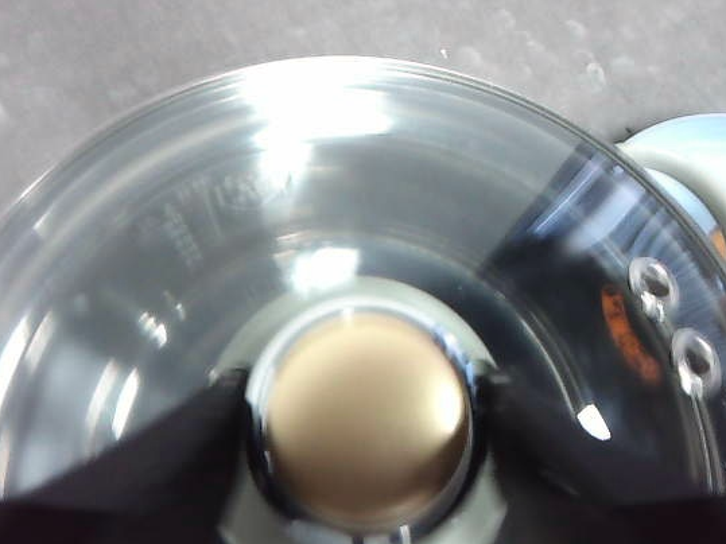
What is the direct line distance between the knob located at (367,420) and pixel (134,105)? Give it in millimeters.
305 millimetres
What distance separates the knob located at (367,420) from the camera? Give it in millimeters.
I'd say 113 millimetres.
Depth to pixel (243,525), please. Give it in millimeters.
Somewhere near 123 millimetres.
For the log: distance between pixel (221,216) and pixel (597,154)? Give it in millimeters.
It comes to 122 millimetres.
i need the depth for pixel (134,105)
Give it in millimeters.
That's 357 millimetres.
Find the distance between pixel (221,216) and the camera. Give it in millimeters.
205 millimetres, roughly.
